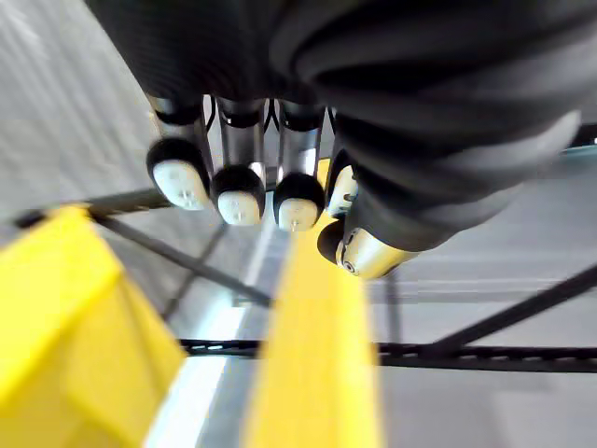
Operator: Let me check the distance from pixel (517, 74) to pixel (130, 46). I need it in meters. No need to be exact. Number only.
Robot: 0.08
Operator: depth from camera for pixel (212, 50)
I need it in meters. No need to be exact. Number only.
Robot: 0.06
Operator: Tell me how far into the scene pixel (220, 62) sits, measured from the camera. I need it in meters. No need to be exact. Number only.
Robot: 0.06
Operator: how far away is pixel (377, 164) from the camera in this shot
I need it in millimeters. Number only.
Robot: 65
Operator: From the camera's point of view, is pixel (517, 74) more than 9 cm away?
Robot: No.
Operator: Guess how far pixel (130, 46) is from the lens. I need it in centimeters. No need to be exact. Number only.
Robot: 7
